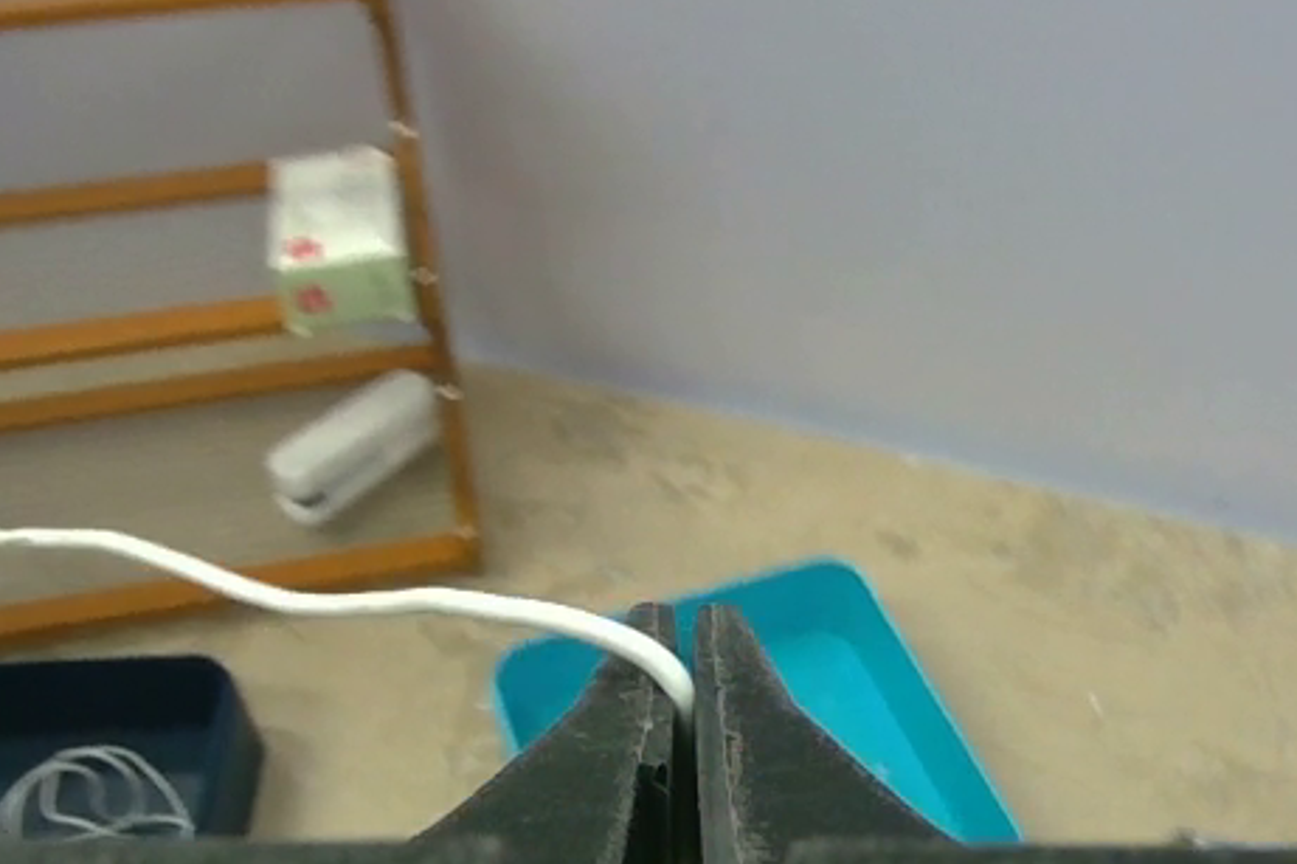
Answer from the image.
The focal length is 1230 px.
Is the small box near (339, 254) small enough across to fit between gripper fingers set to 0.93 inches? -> no
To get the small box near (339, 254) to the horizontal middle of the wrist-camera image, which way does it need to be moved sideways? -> right
